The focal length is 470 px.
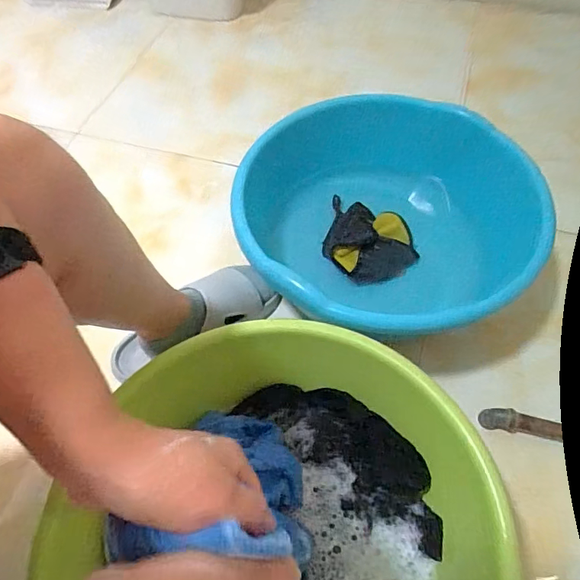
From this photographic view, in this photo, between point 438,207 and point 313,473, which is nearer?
point 313,473

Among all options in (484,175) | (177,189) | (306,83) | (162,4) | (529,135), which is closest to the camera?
(484,175)

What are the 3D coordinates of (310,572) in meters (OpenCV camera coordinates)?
(0.024, 0.333, 0.554)

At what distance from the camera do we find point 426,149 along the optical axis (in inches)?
31.71

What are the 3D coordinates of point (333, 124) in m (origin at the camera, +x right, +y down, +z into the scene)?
(0.077, -0.289, 0.825)

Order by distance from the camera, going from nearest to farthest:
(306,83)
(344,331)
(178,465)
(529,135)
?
(178,465) < (344,331) < (529,135) < (306,83)

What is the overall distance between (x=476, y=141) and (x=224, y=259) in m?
0.467

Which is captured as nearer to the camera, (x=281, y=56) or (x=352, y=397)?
(x=352, y=397)

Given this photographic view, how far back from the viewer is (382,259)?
2.564 feet

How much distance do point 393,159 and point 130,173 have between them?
1.702 ft

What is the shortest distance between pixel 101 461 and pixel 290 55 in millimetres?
1225

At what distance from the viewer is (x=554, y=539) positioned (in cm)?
60.1

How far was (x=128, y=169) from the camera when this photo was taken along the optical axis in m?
0.958

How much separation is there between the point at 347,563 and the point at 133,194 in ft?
2.393

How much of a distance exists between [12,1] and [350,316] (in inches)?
60.91

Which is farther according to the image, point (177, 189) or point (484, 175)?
point (177, 189)

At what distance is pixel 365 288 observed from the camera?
75.8cm

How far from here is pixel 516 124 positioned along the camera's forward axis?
1.070 m

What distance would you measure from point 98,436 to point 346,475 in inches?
17.39

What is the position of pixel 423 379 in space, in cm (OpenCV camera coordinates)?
(15.2, 10.2, 53.3)

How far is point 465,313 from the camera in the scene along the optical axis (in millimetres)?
585

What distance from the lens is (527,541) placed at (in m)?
0.616

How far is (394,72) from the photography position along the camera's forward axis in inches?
47.50
